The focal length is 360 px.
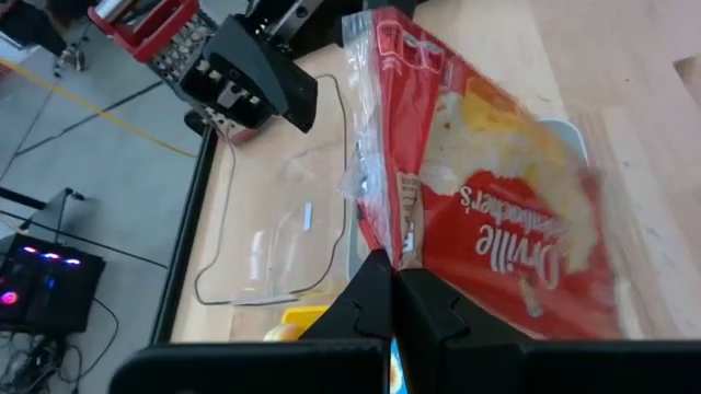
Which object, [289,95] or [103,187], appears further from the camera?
[103,187]

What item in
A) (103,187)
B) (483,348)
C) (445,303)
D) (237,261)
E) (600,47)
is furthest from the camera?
(103,187)

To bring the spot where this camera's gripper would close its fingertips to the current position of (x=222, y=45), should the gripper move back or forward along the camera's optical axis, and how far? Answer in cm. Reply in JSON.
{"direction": "forward", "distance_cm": 7.4}

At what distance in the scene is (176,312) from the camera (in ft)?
1.688

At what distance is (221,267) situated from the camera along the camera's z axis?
51.0 cm

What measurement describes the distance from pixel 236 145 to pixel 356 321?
601 mm

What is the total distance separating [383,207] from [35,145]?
5.353 meters

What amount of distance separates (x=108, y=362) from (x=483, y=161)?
237.7 centimetres

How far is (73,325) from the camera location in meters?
2.116

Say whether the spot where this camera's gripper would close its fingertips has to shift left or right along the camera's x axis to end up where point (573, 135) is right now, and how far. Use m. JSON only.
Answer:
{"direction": "right", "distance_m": 0.159}

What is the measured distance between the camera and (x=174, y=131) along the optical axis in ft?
8.643

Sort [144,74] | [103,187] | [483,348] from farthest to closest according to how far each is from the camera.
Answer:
[144,74], [103,187], [483,348]

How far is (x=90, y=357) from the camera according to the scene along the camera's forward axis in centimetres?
196.7

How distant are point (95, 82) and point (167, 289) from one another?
14.977ft

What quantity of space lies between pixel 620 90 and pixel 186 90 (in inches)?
15.44

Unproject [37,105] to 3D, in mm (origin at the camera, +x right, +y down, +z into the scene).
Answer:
(-3993, -1204, 4442)

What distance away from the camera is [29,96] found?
4794mm

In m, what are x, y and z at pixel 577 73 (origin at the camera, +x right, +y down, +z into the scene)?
(0.241, -0.136, 0.377)

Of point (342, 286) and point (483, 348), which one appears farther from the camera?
point (342, 286)

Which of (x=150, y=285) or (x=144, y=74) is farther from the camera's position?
(x=144, y=74)

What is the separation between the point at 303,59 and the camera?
638mm

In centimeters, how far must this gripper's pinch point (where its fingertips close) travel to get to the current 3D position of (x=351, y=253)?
22.3

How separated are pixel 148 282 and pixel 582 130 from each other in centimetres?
222.9

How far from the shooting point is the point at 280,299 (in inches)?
17.19

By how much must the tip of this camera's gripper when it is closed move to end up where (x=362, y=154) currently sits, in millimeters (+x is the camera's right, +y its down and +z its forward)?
(-7, -34, 5)

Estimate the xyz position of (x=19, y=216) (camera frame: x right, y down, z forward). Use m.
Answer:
(-2.767, 0.128, 2.908)

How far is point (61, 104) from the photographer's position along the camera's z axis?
4.172 meters
